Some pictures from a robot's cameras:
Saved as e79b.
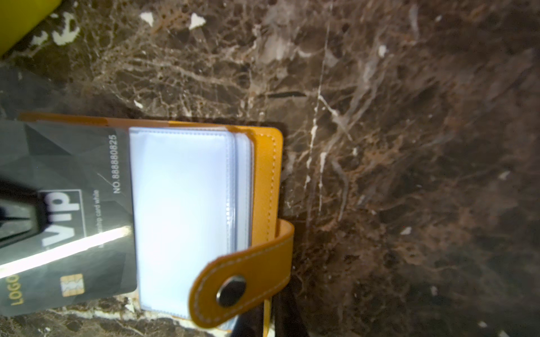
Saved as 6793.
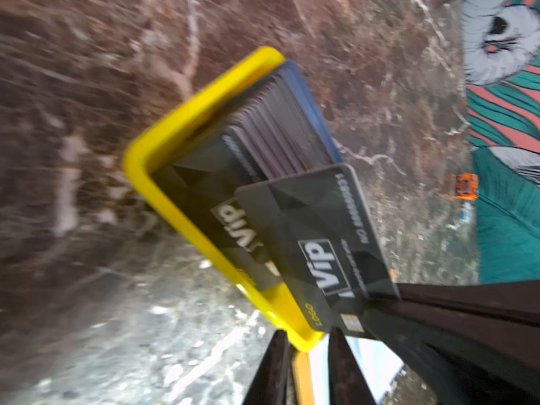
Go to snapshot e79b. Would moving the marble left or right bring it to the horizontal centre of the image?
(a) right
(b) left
(b) left
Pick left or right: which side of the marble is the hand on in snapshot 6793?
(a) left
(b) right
(b) right
